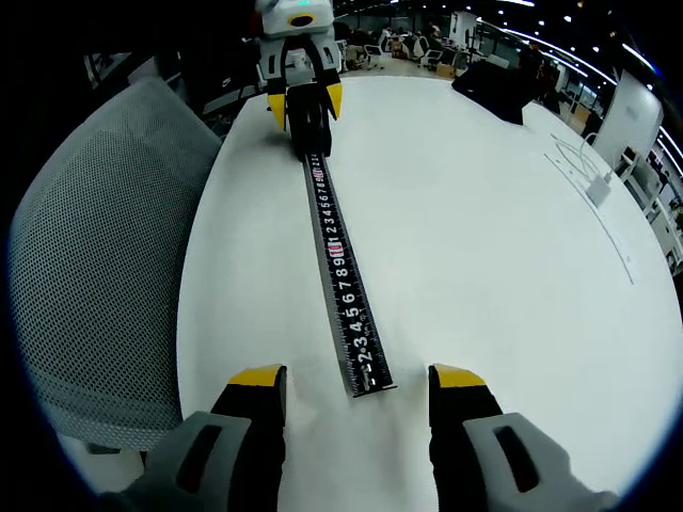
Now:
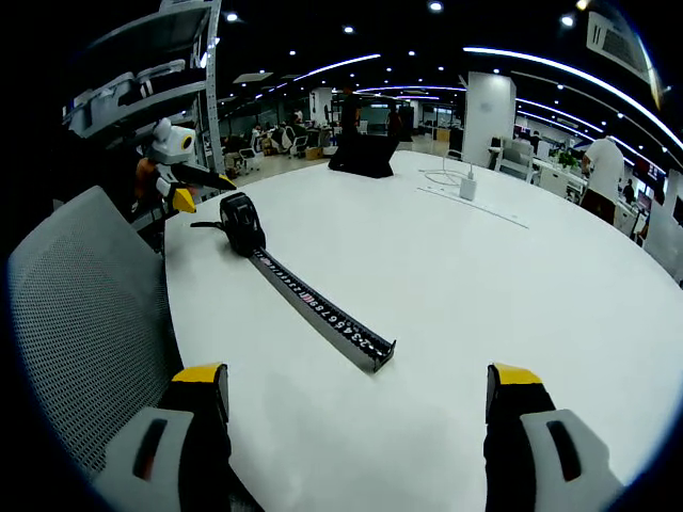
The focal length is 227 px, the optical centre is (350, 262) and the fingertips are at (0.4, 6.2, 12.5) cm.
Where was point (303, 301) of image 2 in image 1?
[327, 253]
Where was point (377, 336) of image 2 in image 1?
[383, 358]
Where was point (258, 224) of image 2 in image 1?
[327, 125]
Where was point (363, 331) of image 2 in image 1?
[373, 339]
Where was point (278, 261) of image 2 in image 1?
[331, 179]
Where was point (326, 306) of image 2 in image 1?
[351, 274]
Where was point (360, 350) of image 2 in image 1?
[351, 365]
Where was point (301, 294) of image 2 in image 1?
[331, 241]
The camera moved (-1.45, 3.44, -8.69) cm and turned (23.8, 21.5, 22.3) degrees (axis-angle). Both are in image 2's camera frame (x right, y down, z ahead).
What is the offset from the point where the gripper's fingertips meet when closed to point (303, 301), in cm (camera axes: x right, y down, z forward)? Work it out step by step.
Same point in image 1: (327, 253)
Lens distortion: small
Corrected for the turn = (327, 253) rotated by (-23.8, -21.5, -22.3) degrees = (246, 387)
Parallax in y = 387 − 301 = 86 px
Pixels from centre = 387 − 262 = 125 px
Depth = (focal length × move down − pixels from centre × move ahead) ÷ parallax = (227 × 3.44 − 125 × (-8.69)) ÷ 86 = (780.88 − (-1086.25)) ÷ 86 = 1867.13 ÷ 86 = 21.7 cm
Right of the camera = (x − centre x) × depth ÷ focal length = (303 − 350) × 21.7 ÷ 227 = -4.5 cm
Down from the camera = (y − centre y) × depth ÷ focal length = (301 − 262) × 21.7 ÷ 227 = 3.7 cm
Offset = (right, down, depth) − fingertips = (-4.5, 3.7, 21.7) − (0.4, 6.2, 12.5) = (-4.9, -2.5, 9.2) cm
Between the fingers? no
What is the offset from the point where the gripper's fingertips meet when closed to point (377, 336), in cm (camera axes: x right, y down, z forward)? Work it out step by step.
Same point in image 1: (383, 358)
Lens distortion: small
Corrected for the turn = (383, 358) rotated by (-23.8, -21.5, -22.3) degrees = (362, 487)
Parallax in y = 487 − 336 = 151 px
Pixels from centre = 487 − 262 = 225 px
Depth = (focal length × move down − pixels from centre × move ahead) ÷ parallax = (227 × 3.44 − 225 × (-8.69)) ÷ 151 = (780.88 − (-1955.25)) ÷ 151 = 2736.13 ÷ 151 = 18.1 cm
Right of the camera ≈ 2.2 cm
Down from the camera ≈ 6.1 cm
Offset = (right, down, depth) − fingertips = (2.2, 6.1, 18.1) − (0.4, 6.2, 12.5) = (1.8, -0.1, 5.6) cm
Between the fingers? no
